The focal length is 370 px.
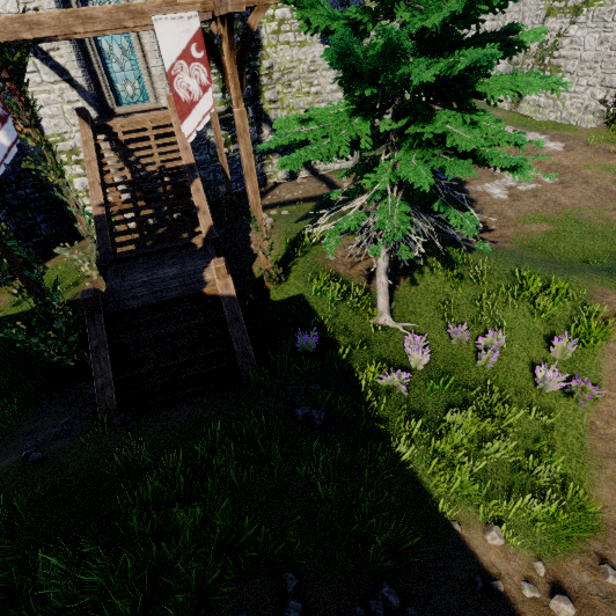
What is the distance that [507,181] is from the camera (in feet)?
60.9

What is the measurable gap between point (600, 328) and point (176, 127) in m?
13.7

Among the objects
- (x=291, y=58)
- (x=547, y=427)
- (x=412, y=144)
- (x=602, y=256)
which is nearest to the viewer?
(x=412, y=144)

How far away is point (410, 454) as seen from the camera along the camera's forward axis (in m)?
6.43

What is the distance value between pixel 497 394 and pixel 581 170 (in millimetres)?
16188

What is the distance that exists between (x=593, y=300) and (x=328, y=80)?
16580mm

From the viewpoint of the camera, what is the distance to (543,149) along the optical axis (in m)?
20.5

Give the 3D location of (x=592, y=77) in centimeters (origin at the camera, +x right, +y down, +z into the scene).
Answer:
(1640, -1326, 2267)

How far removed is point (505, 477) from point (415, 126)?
634 centimetres

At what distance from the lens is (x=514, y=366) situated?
8762 millimetres

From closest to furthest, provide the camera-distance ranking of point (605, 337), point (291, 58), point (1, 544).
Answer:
1. point (1, 544)
2. point (605, 337)
3. point (291, 58)

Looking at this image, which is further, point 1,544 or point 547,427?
point 547,427

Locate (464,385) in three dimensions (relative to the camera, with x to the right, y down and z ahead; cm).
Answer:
(353, 177, 837)

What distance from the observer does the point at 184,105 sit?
25.1ft

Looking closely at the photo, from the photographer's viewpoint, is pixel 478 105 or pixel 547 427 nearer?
pixel 547 427

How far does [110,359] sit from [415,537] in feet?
22.5

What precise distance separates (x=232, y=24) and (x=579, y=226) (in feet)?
48.0

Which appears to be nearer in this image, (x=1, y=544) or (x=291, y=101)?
(x=1, y=544)

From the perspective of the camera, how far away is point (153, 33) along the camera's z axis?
561 inches

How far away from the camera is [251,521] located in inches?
198

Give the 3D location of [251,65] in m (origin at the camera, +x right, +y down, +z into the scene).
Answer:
(-2.79, -11.80, 18.77)

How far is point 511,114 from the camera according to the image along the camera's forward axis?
84.3 feet

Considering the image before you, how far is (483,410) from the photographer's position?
7.79 metres
